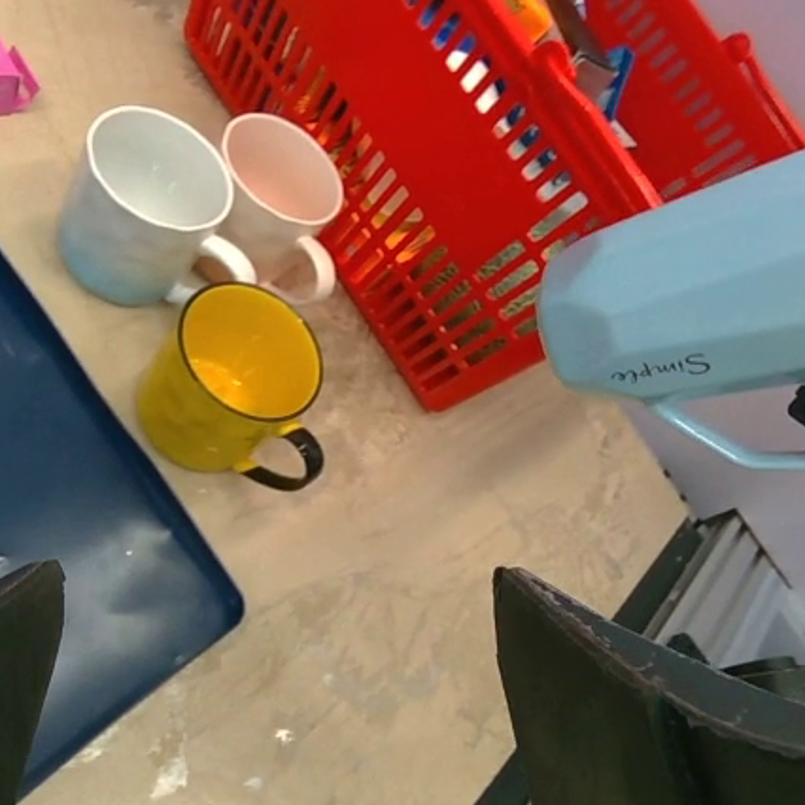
If the goal is to get the mug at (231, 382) farther from the photo's vertical midline, should I tap its left or right side?
=> right
For a person standing where the camera is and facing the same way, which hand, left or right, is nearer to the mug?
=> left
